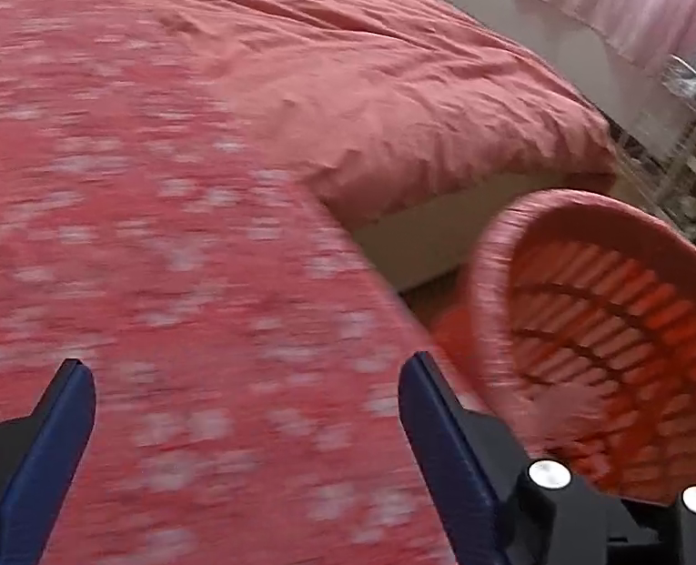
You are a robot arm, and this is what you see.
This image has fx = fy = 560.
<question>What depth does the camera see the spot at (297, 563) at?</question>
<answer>~0.150 meters.</answer>
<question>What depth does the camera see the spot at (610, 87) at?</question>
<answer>~2.224 meters.</answer>
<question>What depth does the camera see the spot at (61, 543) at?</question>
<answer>~0.130 meters.</answer>
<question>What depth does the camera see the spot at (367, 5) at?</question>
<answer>~1.190 meters.</answer>
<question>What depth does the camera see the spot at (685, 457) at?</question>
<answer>~0.369 meters.</answer>
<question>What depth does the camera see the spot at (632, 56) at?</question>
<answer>~1.996 meters.</answer>
